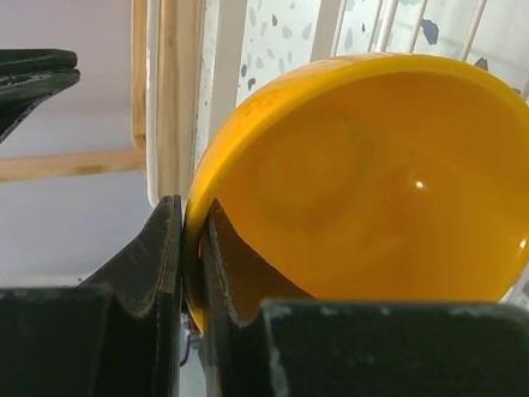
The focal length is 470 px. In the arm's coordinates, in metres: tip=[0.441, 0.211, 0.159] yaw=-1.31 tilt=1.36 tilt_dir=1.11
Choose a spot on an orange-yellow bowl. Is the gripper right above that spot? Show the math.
Orange-yellow bowl: at (384, 176)
Spot straight below the gripper: (398, 184)
Gap right in the picture ≈ -0.005 m
Gap up in the picture ≈ 0.002 m
Picture right, in the arm's axes = (cos(yaw), sin(yaw)) = (cos(-1.31), sin(-1.31)) = (0.258, -0.966)
Picture up, in the arm's axes = (-sin(yaw), cos(yaw)) = (0.966, 0.258)
Move = gap right · picture right + gap up · picture up = -0.005 · (0.258, -0.966) + 0.002 · (0.966, 0.258) = (0.001, 0.005) m
Target = tip + move = (0.441, 0.211) + (0.001, 0.005) = (0.442, 0.216) m
Distance to move = √(0.001² + 0.005²) = 0.005 m
Lined up (within 0.02 m)? 0.005 < 0.02, so yes
